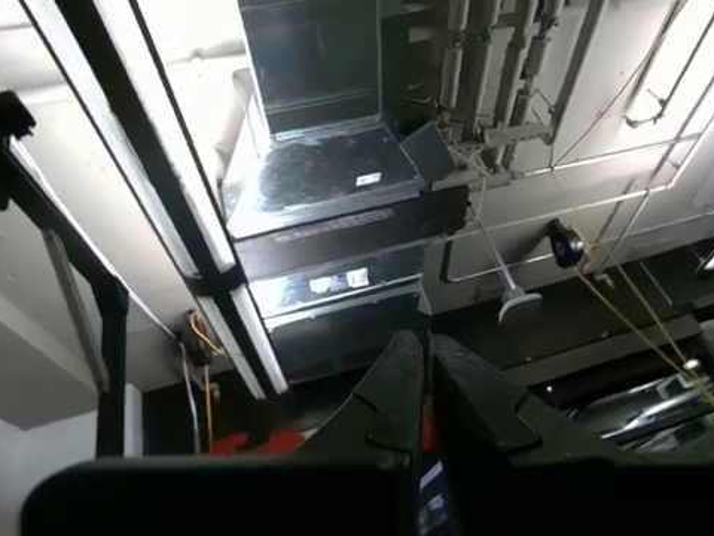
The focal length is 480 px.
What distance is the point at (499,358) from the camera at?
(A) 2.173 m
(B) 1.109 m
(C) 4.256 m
(C) 4.256 m

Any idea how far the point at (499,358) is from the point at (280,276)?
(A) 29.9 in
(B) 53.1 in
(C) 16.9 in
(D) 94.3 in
(D) 94.3 in

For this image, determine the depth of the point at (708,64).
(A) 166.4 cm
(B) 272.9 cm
(B) 272.9 cm

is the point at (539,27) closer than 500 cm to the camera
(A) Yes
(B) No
(A) Yes

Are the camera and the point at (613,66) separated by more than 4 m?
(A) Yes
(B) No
(B) No

